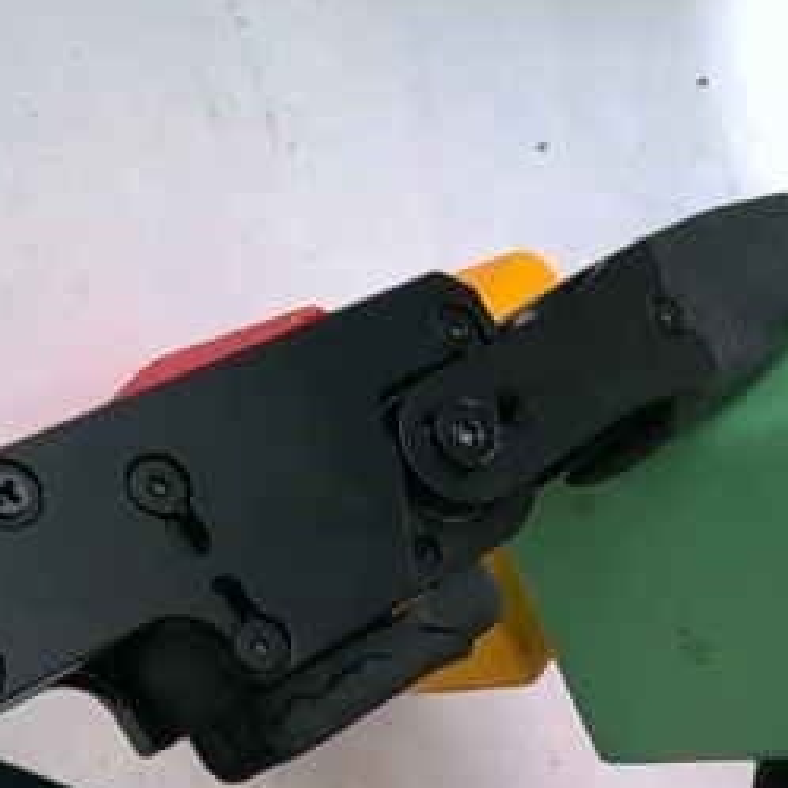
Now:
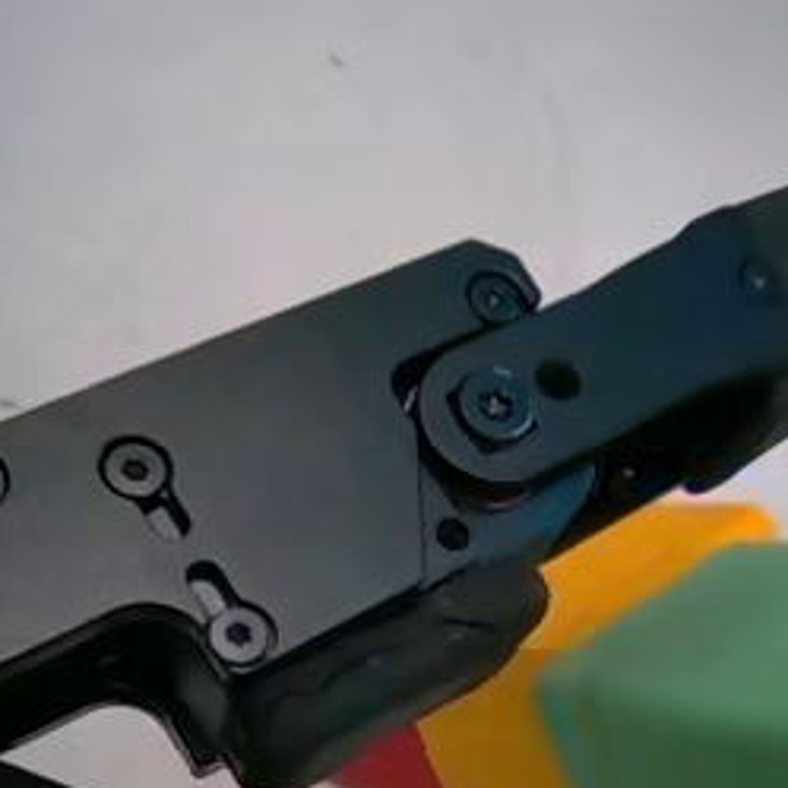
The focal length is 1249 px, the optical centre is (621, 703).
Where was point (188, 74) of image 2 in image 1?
out of view
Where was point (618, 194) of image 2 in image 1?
[289, 6]
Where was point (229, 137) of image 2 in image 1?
out of view
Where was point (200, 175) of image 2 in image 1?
out of view
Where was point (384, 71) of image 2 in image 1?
out of view
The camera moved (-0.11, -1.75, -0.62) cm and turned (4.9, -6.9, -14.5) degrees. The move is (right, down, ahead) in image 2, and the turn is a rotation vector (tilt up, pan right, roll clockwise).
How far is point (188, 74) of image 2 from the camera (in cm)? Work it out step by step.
Same point in image 1: out of view, so can't triangulate
Depth ≈ 21.9 cm
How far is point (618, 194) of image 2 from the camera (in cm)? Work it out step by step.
Same point in image 1: (289, 6)
Lens distortion: too large to triangulate
Depth ≈ 29.2 cm
